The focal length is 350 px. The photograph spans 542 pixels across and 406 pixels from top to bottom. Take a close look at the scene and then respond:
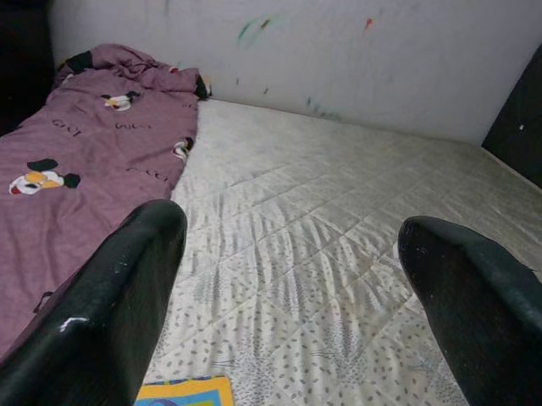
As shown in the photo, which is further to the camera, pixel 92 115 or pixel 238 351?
pixel 92 115

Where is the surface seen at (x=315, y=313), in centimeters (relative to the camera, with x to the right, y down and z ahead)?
(7.1, 18.2, 56.6)

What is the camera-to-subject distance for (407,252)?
0.098 metres

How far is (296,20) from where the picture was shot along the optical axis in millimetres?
1249

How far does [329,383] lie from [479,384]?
453mm

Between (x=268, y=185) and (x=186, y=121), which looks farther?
(x=186, y=121)

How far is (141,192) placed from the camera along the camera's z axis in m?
0.701

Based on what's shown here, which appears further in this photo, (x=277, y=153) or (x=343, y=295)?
(x=277, y=153)

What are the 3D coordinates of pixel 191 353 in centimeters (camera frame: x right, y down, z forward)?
(-10.8, 20.4, 46.5)

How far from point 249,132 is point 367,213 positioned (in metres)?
0.495

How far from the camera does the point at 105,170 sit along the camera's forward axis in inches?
29.29

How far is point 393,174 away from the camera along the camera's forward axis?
110.7cm

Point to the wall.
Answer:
(338,59)

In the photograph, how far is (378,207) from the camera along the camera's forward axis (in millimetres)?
905

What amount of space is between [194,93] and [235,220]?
2.265ft

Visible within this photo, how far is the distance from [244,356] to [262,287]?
13.3 cm

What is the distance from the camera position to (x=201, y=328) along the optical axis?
0.500 meters

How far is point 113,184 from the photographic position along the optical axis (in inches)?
27.71
